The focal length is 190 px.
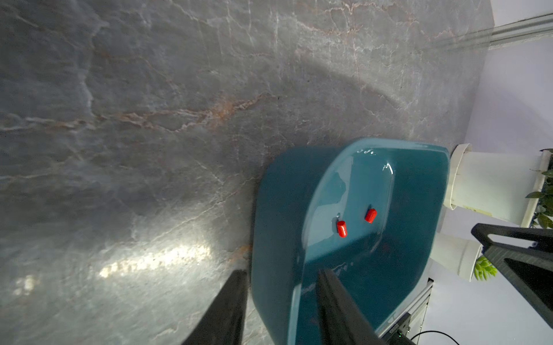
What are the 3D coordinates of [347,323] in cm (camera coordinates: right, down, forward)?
(2.2, 4.6, 6.2)

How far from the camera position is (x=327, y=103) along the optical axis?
0.180 metres

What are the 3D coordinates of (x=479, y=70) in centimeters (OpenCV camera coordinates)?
(52.2, -24.4, 50.4)

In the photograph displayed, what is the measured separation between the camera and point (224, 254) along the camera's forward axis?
0.472 feet

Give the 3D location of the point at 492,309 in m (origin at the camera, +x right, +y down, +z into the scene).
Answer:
(0.618, 0.377, 0.558)

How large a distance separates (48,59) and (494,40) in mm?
875

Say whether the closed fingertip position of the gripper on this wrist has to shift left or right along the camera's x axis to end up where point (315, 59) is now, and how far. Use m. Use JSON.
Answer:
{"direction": "right", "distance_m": 0.031}

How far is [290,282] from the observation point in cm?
9.8

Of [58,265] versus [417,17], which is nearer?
[58,265]

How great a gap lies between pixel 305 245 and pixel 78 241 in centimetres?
11.1

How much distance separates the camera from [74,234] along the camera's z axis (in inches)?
3.67

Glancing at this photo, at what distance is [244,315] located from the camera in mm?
97

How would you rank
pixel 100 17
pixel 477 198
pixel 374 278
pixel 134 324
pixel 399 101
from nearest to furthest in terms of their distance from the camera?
pixel 100 17 < pixel 134 324 < pixel 374 278 < pixel 399 101 < pixel 477 198

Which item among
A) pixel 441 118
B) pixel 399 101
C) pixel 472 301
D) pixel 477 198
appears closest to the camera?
pixel 399 101

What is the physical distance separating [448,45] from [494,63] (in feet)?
1.211

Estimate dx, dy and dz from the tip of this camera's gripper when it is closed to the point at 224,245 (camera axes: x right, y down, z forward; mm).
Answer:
(-40, 1, 47)

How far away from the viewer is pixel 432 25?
28.1 cm

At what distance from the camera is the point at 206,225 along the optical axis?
0.131 m

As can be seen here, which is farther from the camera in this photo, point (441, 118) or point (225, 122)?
point (441, 118)

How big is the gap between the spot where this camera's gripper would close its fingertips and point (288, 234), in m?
0.021

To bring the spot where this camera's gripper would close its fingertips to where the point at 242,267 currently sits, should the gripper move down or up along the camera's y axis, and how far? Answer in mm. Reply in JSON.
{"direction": "down", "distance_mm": 22}

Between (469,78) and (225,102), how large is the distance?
0.605 m

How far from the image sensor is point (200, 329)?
6.0 centimetres

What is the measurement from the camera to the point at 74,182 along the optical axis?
0.090m

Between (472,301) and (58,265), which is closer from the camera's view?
(58,265)

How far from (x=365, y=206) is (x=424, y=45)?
0.235m
